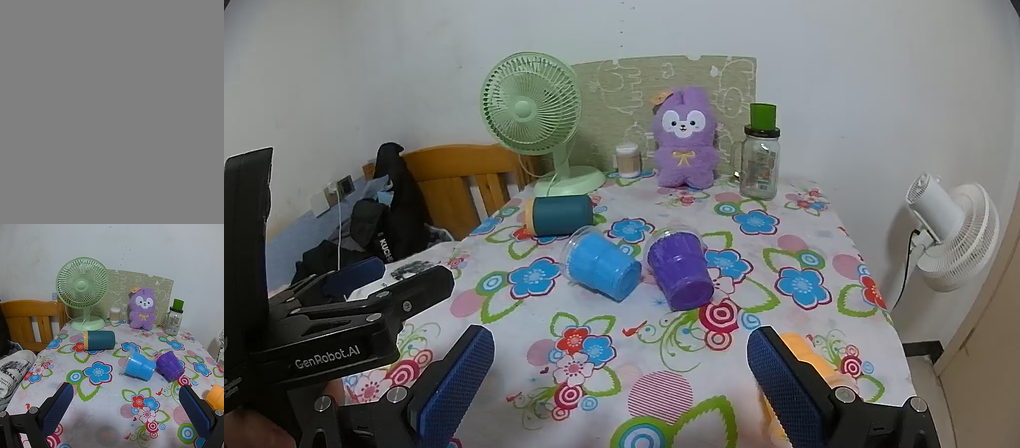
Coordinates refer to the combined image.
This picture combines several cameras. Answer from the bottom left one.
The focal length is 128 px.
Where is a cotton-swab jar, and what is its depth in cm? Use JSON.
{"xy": [115, 315], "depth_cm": 66.6}
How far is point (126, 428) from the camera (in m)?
0.221
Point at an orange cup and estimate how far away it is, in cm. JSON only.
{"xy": [220, 396], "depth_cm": 23.9}
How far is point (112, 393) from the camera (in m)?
0.298
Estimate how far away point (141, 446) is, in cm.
18.7
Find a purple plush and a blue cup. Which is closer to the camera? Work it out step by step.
Purple plush: at (144, 309), depth ≈ 60.6 cm
Blue cup: at (138, 365), depth ≈ 32.0 cm
Comparison: 32.0 < 60.6
Answer: blue cup
